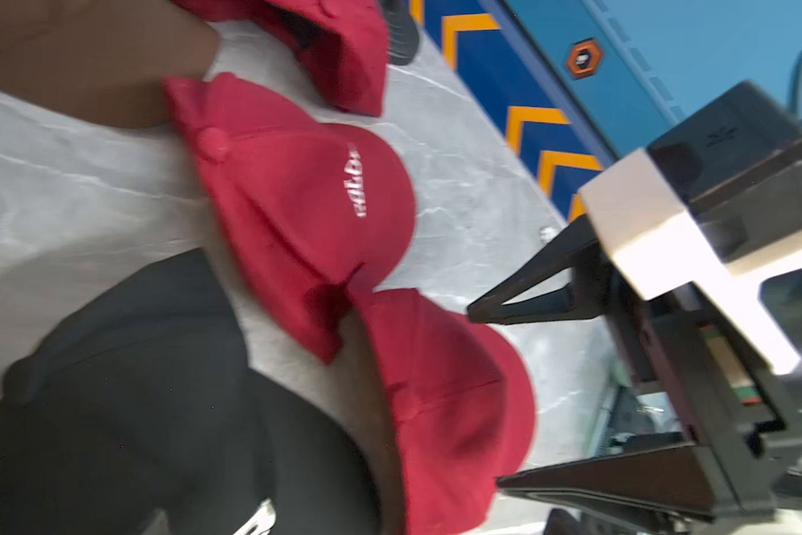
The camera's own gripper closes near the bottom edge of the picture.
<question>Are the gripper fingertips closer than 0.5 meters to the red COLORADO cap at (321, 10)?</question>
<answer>Yep</answer>
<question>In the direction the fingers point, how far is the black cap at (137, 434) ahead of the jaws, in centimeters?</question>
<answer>About 4.6 centimeters</answer>
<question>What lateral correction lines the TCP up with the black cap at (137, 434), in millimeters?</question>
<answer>Left by 83 millimeters</answer>
